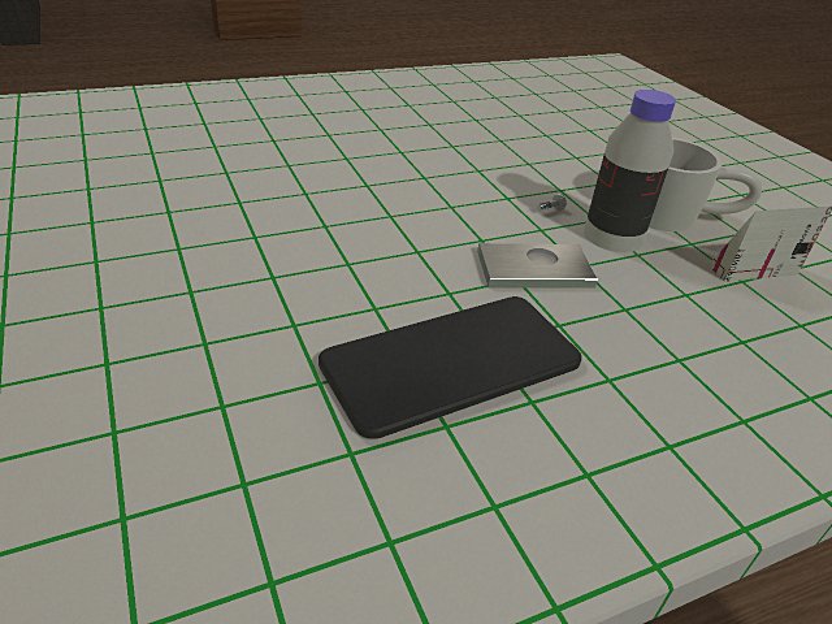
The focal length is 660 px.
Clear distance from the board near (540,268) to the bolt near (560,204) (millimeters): 58
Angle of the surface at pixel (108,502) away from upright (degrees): 90
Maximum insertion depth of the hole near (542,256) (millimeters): 3
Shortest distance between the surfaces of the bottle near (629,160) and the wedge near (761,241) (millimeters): 53
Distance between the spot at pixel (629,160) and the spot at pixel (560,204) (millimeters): 95
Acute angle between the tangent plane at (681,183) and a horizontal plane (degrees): 89
